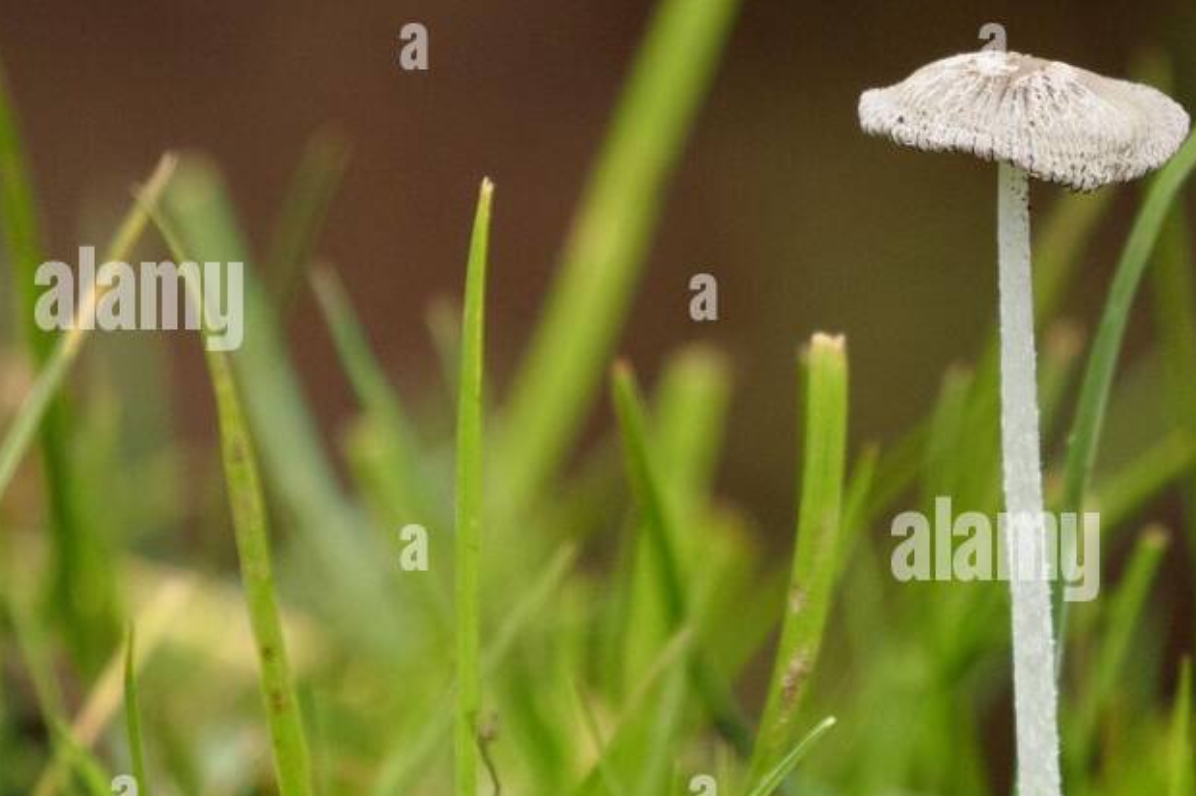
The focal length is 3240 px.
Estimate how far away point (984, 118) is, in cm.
18.1
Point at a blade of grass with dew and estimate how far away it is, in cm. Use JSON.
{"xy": [469, 690], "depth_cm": 20.5}
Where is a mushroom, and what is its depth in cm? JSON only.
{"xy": [1077, 159], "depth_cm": 18.1}
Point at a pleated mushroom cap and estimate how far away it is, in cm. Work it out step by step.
Position in the image: (1029, 116)
Endpoints: (859, 99), (1185, 137)
Span in the image = sqrt((1185 - 859)**2 + (137 - 99)**2) = 328 px
Real span ~ 1.8 cm
Depth = focal length * real span / span in the image = 3240 * 1.8 / 328 = 17.8 cm
